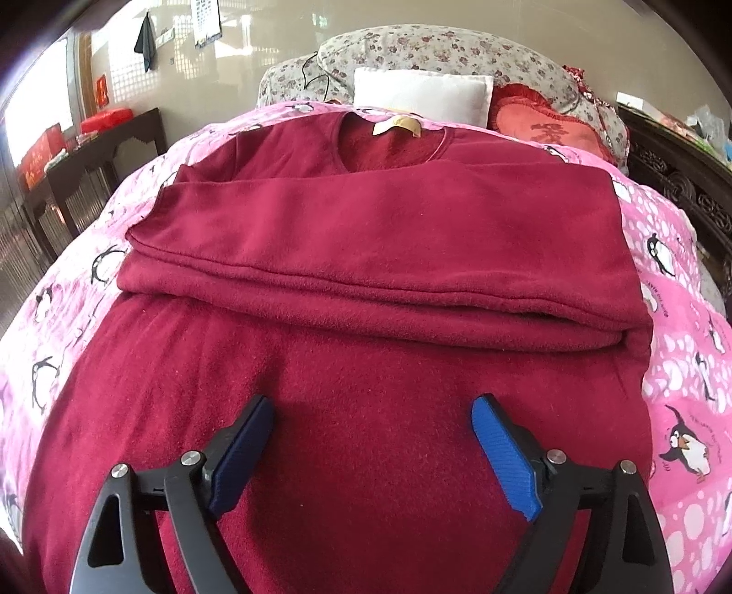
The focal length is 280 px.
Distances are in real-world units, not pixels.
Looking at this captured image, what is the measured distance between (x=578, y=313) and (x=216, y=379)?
16.9cm

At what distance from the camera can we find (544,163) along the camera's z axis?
0.533ft

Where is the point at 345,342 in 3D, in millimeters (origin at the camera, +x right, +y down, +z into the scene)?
(-10, 9, 129)

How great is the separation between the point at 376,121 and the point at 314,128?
0.06 meters

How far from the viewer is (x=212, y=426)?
3.98 inches

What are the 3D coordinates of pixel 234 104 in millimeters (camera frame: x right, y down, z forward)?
(-686, -1134, 999)

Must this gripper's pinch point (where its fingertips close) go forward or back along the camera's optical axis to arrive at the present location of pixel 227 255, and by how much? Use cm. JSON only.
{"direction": "forward", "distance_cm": 2.9}

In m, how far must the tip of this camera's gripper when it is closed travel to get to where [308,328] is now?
0.05

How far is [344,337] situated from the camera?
13.1 cm

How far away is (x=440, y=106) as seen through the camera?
57.3 centimetres

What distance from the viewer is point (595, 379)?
10.4cm

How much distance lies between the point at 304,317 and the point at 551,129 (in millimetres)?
860

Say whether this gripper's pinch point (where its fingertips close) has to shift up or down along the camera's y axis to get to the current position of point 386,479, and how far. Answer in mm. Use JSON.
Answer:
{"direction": "down", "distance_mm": 19}

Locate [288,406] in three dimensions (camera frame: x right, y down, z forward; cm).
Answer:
(-3.3, 3.4, 11.0)

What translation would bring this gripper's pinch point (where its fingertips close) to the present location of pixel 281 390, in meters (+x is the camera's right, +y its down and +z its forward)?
(-0.038, -0.008, -0.015)

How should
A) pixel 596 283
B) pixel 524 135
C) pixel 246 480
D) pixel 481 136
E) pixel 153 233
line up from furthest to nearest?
pixel 524 135 → pixel 481 136 → pixel 153 233 → pixel 596 283 → pixel 246 480

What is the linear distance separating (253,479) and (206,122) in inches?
69.77

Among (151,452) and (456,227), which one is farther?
(456,227)

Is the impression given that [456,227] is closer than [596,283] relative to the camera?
No

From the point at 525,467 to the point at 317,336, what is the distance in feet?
0.34

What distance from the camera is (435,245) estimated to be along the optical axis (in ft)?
0.49

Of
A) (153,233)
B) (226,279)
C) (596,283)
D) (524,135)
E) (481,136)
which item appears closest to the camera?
(596,283)

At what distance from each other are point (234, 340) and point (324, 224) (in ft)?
0.30

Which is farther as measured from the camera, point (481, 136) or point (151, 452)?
point (481, 136)

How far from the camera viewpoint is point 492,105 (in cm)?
57.9

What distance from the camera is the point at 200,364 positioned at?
12.2cm

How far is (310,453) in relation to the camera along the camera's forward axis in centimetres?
9.9
